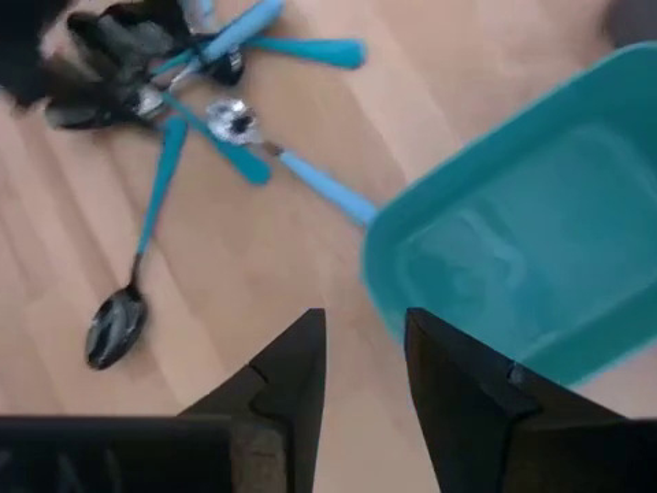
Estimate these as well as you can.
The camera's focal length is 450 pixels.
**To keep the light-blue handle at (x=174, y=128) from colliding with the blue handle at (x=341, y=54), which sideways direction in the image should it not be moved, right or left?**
Right.

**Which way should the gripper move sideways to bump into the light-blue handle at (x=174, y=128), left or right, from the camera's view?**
Left.

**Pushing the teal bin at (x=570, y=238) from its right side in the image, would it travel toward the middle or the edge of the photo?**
The middle.

